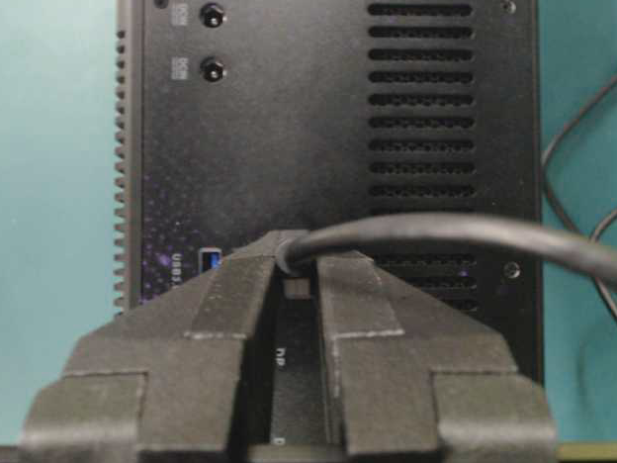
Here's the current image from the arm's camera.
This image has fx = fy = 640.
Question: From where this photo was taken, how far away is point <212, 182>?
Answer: It's 7.2 inches away.

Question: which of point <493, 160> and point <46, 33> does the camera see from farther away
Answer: The farther one is point <46, 33>.

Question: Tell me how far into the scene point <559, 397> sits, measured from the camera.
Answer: It's 16.5 inches away.

